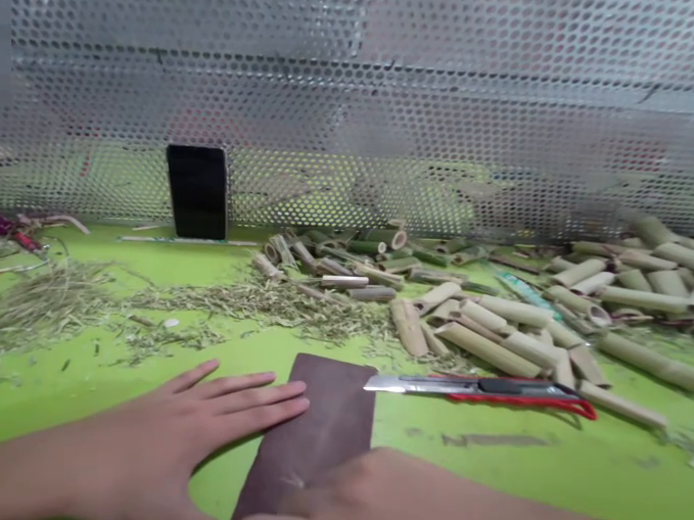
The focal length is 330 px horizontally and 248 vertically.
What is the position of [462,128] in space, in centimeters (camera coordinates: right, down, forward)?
(15.3, -24.0, 52.3)

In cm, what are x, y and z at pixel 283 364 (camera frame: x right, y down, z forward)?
(-5.8, 12.8, 28.3)

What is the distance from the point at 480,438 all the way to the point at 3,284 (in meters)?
0.504

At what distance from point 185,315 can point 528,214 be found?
585mm

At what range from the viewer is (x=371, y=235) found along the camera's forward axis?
0.506 meters

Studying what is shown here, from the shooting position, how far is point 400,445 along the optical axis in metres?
0.239

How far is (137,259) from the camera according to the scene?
1.288 feet

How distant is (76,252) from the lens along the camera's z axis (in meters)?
0.379

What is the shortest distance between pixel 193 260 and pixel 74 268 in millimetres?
143

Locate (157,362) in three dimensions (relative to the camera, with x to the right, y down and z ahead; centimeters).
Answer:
(-16.9, 12.2, 25.5)

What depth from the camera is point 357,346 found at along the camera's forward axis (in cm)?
32.4

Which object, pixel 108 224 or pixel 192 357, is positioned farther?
pixel 108 224

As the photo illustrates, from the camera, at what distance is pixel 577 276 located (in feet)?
1.612

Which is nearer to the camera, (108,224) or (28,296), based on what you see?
(28,296)

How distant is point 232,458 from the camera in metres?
0.198

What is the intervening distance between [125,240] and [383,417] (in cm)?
44.0

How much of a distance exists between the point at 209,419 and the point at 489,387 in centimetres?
23.4

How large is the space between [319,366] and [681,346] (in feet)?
1.325

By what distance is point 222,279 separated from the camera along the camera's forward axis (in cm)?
38.7

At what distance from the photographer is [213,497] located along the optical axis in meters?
0.172
